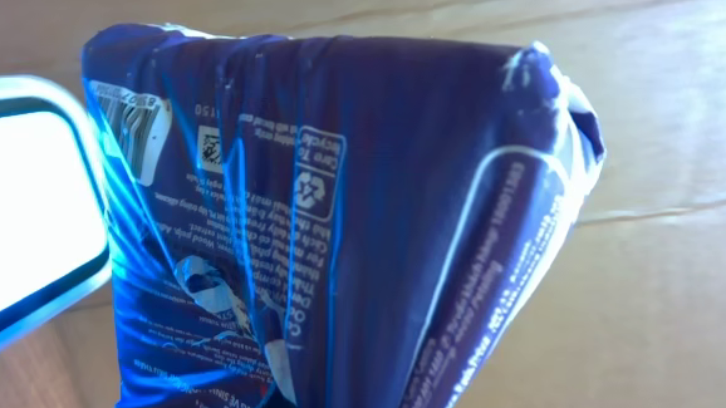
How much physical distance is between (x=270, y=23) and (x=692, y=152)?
0.264 m

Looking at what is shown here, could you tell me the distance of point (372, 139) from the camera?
2.52 inches

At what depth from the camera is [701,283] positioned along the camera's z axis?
0.278m

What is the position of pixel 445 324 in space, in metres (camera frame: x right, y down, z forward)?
(0.012, 0.018, 0.062)

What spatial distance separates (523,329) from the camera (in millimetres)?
281

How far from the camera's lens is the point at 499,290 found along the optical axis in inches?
2.40

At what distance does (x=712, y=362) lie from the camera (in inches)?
11.61

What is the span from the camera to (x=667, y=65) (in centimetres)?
23.9

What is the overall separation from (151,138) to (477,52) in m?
0.070

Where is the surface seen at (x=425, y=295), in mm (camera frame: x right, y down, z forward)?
(9, 14, 62)

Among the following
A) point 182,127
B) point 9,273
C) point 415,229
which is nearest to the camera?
point 415,229

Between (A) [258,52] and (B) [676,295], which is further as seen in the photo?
(B) [676,295]

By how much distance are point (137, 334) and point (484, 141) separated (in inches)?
4.08

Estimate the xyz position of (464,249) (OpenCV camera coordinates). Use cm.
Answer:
(1.5, 0.7, 6.1)

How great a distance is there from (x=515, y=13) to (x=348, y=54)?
20.8cm

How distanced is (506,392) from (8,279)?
29.6cm

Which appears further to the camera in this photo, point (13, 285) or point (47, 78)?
point (47, 78)

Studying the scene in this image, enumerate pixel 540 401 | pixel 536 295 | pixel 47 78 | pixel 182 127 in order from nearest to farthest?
pixel 182 127, pixel 47 78, pixel 536 295, pixel 540 401

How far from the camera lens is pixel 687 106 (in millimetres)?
245

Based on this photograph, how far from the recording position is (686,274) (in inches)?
10.84

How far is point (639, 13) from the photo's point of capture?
0.759 feet

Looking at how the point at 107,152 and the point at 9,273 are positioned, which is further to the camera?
the point at 9,273

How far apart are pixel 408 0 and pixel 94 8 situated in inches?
6.92
